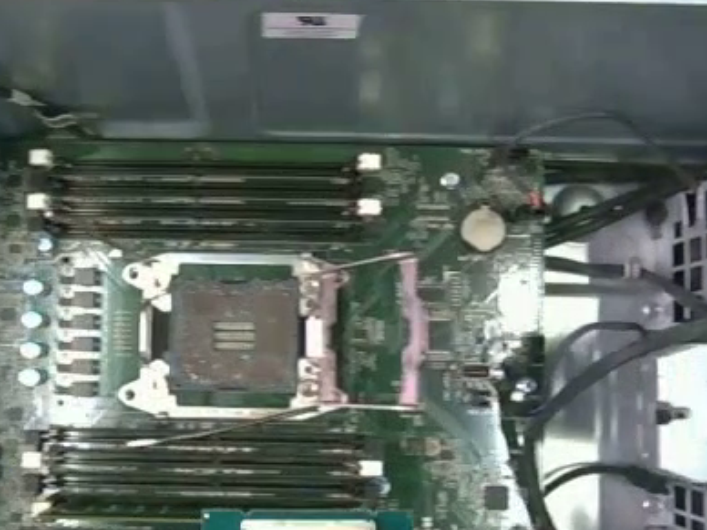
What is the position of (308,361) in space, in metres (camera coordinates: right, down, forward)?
(-0.021, 0.044, 0.327)

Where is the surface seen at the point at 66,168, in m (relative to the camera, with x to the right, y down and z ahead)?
(-0.133, -0.045, 0.327)

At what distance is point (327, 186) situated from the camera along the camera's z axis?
0.34 metres

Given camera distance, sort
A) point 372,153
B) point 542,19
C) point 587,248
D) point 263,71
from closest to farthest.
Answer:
point 542,19 → point 263,71 → point 372,153 → point 587,248

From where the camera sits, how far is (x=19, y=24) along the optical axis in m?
0.22

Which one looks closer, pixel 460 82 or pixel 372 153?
pixel 460 82

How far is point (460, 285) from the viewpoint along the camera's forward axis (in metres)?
0.34

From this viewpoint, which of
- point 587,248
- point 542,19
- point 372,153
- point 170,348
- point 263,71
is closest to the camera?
point 542,19

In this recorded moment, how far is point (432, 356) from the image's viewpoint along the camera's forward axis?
33.9 cm

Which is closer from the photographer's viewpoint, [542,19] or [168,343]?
[542,19]

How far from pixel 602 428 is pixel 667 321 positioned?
6.0 cm

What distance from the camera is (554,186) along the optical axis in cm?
37.6

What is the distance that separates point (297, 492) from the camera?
31.8 cm

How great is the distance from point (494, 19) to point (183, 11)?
94 mm

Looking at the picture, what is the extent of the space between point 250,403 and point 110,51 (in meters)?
0.16

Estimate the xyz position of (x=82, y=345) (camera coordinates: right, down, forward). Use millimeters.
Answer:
(-125, 37, 319)

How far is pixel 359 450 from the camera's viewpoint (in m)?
0.32

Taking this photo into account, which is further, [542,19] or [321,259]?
[321,259]

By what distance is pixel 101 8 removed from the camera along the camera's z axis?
0.20 metres

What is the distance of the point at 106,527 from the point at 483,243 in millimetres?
217

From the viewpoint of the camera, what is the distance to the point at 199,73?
10.73 inches

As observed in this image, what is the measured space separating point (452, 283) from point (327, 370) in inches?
2.86

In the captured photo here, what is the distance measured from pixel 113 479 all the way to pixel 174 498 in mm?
29
